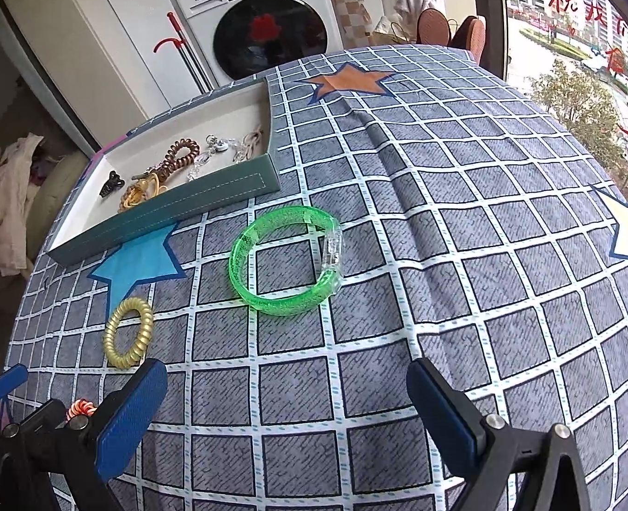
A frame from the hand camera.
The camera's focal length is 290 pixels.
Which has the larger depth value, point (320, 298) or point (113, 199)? It's point (113, 199).
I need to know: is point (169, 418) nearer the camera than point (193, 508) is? no
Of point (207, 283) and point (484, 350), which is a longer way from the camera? point (207, 283)
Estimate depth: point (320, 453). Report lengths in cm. Looks like 11.1 cm.
